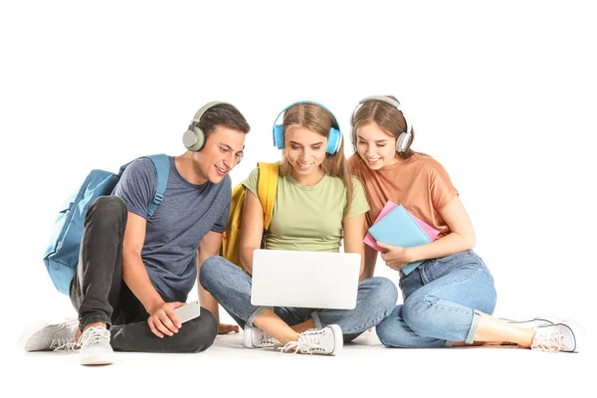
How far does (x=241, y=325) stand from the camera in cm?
344

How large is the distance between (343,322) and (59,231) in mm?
1217

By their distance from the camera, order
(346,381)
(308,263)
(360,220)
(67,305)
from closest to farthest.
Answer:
(346,381)
(308,263)
(360,220)
(67,305)

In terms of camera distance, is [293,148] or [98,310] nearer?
[98,310]

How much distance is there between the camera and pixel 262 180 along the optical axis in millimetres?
3539

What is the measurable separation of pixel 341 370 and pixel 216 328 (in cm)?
65

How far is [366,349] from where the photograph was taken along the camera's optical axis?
3.35 metres

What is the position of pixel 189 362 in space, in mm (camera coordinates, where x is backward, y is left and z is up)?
(-2840, 385, -578)

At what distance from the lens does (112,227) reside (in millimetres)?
2926

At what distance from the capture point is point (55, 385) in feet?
7.92

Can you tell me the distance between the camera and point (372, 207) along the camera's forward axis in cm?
368

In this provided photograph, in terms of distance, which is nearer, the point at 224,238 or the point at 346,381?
the point at 346,381

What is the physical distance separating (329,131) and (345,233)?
0.45 meters

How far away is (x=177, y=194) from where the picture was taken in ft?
11.2

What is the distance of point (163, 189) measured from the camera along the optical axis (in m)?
3.36

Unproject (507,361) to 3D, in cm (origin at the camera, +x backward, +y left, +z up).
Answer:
(-297, -78, -60)

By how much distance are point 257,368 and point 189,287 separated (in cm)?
88

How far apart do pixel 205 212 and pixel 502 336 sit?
137 cm

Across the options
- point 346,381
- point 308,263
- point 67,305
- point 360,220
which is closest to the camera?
point 346,381

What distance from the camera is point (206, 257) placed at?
360 cm

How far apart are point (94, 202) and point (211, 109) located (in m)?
0.70

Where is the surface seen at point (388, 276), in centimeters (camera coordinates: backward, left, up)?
(-500, -56, -48)

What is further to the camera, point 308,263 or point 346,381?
point 308,263
